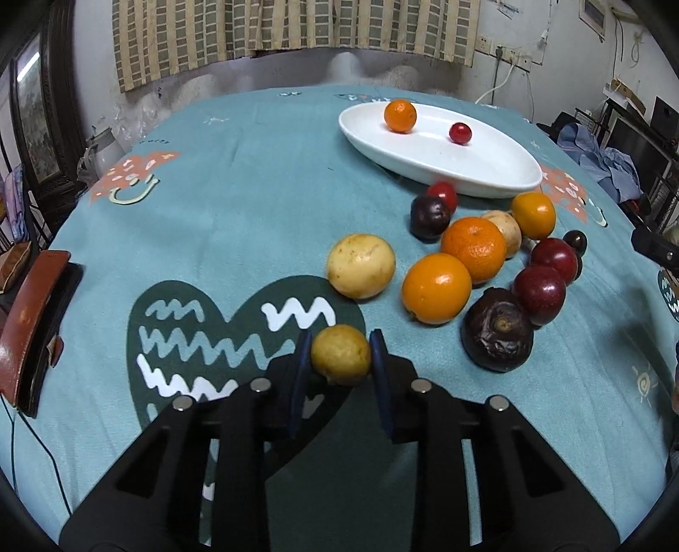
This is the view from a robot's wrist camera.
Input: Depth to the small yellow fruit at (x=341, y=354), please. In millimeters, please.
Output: 108
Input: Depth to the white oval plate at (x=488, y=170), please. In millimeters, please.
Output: 262
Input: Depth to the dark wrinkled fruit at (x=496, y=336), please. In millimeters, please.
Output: 116
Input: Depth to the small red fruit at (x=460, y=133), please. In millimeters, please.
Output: 289
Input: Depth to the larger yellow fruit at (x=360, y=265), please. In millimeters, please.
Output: 134
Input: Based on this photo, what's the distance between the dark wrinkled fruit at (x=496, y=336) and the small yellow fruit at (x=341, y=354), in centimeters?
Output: 8.2
